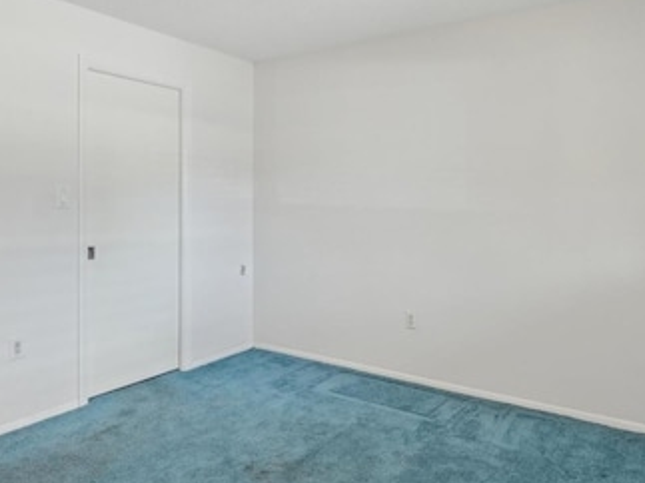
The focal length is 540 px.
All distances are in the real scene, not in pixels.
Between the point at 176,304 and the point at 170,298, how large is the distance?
7cm

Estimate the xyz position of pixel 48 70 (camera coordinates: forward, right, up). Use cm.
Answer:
(307, -158, 100)

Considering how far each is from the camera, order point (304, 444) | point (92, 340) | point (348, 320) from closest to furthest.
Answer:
point (304, 444)
point (92, 340)
point (348, 320)

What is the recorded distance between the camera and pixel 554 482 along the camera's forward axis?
2475mm

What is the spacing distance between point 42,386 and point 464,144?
291cm

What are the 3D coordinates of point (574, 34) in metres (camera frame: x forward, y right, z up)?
(2.95, 1.45, 1.19)

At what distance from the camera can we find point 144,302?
3.77 meters

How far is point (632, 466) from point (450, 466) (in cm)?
85

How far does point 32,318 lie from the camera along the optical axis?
3120 mm

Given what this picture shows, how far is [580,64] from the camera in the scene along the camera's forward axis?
294cm

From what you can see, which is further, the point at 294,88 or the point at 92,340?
the point at 294,88

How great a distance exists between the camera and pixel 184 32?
3.65 m

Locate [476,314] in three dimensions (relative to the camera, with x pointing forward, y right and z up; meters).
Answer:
(3.46, 0.98, -0.45)

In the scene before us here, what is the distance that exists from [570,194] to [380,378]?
1.79m

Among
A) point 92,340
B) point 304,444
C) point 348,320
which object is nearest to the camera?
point 304,444

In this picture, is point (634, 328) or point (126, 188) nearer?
point (634, 328)

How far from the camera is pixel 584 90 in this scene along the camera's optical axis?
295 cm

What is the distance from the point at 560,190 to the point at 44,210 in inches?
117

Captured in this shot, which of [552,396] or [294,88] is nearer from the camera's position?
[552,396]

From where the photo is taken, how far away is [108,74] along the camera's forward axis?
340 cm

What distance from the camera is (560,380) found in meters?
3.18

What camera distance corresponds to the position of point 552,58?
303cm

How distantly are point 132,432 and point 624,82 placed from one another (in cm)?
328
